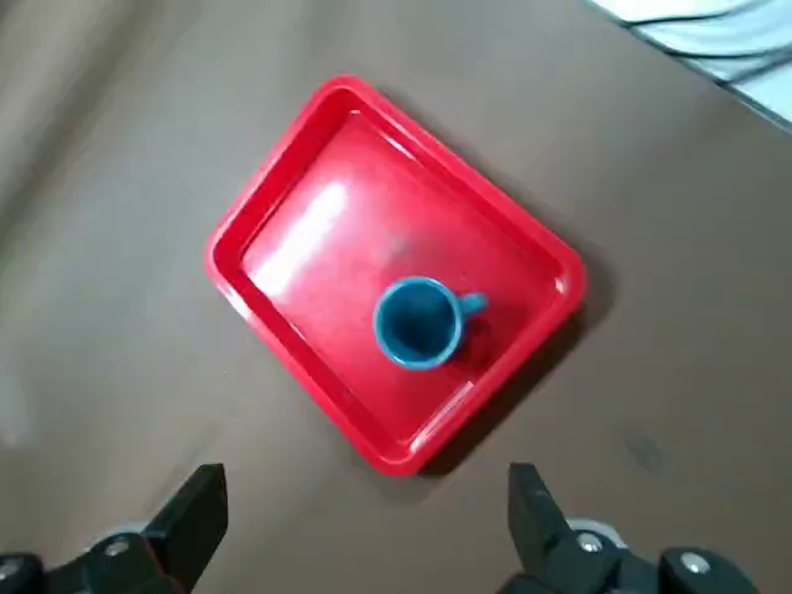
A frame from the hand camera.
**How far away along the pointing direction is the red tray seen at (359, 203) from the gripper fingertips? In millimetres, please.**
356 millimetres more.

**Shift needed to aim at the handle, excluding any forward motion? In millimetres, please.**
Shift 71 millimetres right and 24 millimetres up.

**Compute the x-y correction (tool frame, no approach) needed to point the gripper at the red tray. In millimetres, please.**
32 millimetres left and 113 millimetres up to line up with the red tray.

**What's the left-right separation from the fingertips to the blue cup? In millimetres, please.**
Roughly 27 millimetres right for the blue cup.

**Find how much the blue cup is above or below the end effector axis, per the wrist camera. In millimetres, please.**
It's 4 millimetres up.

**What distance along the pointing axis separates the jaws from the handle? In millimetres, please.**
Approximately 245 millimetres.

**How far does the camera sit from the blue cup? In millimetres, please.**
Maybe 454 millimetres.

